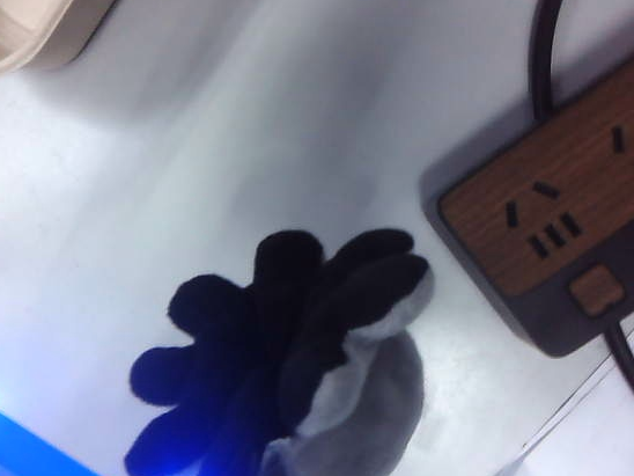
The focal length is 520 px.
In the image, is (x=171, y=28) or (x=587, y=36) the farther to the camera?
(x=171, y=28)

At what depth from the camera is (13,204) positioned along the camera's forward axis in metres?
0.250

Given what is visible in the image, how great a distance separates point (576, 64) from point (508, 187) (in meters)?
0.071

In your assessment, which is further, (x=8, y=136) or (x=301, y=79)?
(x=8, y=136)

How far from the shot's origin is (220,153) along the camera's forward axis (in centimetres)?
23.6

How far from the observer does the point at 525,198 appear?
18.2cm

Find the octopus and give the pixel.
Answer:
(301, 376)

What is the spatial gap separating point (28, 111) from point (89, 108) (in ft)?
0.103

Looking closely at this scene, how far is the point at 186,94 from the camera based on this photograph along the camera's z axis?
0.237m

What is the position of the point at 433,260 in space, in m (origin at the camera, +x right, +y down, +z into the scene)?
(0.049, 0.009, 0.223)

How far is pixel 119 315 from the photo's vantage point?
243 mm

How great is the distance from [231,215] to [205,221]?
13 millimetres

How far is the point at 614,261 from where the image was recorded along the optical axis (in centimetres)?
17.9

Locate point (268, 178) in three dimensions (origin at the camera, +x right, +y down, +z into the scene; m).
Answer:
(-0.021, -0.026, 0.232)

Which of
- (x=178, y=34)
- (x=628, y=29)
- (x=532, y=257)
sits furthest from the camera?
(x=178, y=34)

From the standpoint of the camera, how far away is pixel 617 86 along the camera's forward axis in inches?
7.04

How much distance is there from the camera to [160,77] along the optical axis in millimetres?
239

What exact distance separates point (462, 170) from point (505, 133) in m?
0.022

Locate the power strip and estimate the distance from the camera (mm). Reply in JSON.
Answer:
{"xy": [560, 236], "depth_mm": 181}
